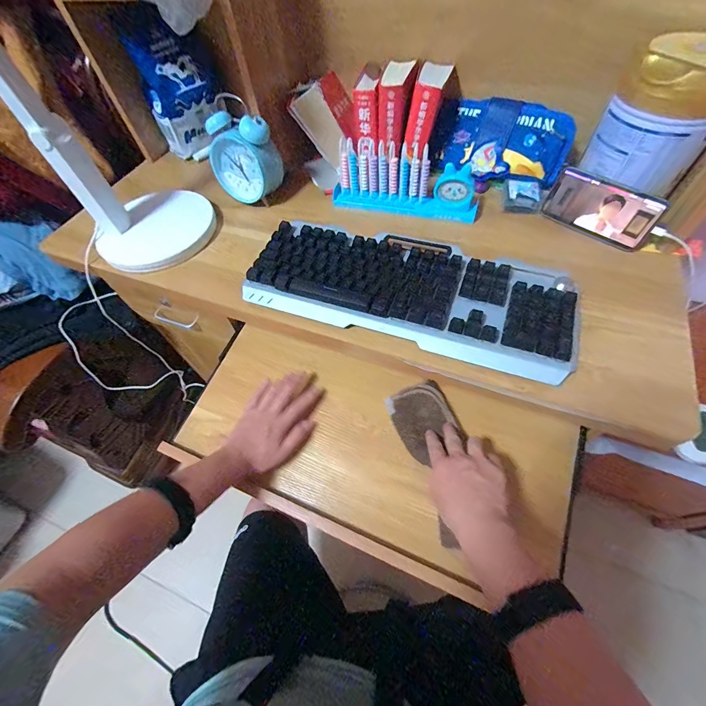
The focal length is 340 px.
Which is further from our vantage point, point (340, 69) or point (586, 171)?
point (340, 69)

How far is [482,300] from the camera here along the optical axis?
1.427 feet

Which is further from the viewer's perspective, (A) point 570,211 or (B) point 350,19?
(B) point 350,19

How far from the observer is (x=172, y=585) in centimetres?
57.2

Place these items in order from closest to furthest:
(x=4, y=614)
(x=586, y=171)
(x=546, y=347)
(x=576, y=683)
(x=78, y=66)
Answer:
(x=4, y=614) < (x=576, y=683) < (x=546, y=347) < (x=586, y=171) < (x=78, y=66)

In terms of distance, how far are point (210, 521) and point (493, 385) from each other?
1.849 ft

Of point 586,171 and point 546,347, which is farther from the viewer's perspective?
point 586,171

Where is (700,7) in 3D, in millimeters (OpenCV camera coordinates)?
(439, -436, 428)

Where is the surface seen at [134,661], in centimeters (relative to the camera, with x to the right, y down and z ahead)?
(-32.4, 45.8, 50.2)

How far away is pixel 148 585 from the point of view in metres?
0.554

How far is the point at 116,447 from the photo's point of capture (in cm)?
95.3

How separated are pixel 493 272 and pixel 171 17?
1.701 ft

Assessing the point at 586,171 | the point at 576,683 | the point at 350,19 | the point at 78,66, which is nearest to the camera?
the point at 576,683

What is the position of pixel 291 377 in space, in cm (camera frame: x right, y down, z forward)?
(-9.9, 3.9, 54.2)

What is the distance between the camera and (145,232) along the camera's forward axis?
0.601m

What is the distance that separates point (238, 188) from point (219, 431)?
431 millimetres

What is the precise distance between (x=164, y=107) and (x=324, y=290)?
1.794 ft

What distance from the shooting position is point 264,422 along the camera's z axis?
49.5cm

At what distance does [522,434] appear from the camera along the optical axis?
0.490 meters

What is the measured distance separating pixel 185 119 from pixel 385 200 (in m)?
0.448

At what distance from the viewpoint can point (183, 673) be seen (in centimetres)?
43.1

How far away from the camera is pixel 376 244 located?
19.14 inches

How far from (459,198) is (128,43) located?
25.35 inches
